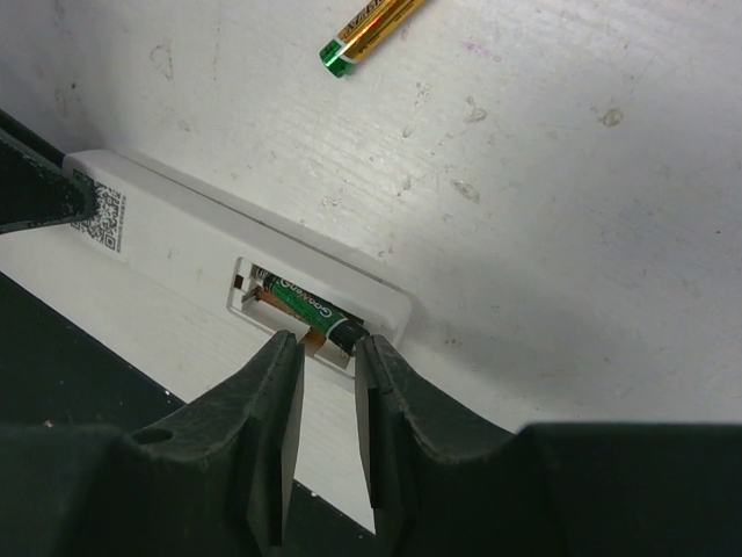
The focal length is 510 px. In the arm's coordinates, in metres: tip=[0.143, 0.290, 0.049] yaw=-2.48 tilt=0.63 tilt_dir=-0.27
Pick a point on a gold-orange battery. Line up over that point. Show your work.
Gold-orange battery: pixel (364, 43)
Going straight down, the gripper lands at: (355, 310)
Error right in the picture ≈ -0.004 m
Error up in the picture ≈ 0.081 m
Picture right, in the arm's axes = (cos(yaw), sin(yaw)) = (cos(-2.48), sin(-2.48)) = (-0.789, -0.614)
Picture up, in the arm's axes = (-sin(yaw), cos(yaw)) = (0.614, -0.789)
Move = error right × picture right + error up × picture up = -0.004 × (-0.789, -0.614) + 0.081 × (0.614, -0.789) = (0.053, -0.061) m
Target = tip + move = (0.143, 0.290) + (0.053, -0.061) = (0.196, 0.229) m
Length of the move = √(0.053² + (-0.061)²) = 0.081 m
Lined up before the move (within 0.02 m)? 0.081 ≥ 0.02, so no
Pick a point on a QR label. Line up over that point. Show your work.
QR label: pixel (104, 226)
Going straight down, the gripper lands at: (355, 310)
Error right in the picture ≈ -0.107 m
Error up in the picture ≈ 0.017 m
Picture right, in the arm's axes = (cos(yaw), sin(yaw)) = (cos(-2.48), sin(-2.48)) = (-0.789, -0.614)
Picture up, in the arm's axes = (-sin(yaw), cos(yaw)) = (0.614, -0.789)
Move = error right × picture right + error up × picture up = -0.107 × (-0.789, -0.614) + 0.017 × (0.614, -0.789) = (0.095, 0.052) m
Target = tip + move = (0.143, 0.290) + (0.095, 0.052) = (0.238, 0.342) m
Length of the move = √(0.095² + 0.052²) = 0.108 m
Lined up before the move (within 0.02 m)? 0.108 ≥ 0.02, so no
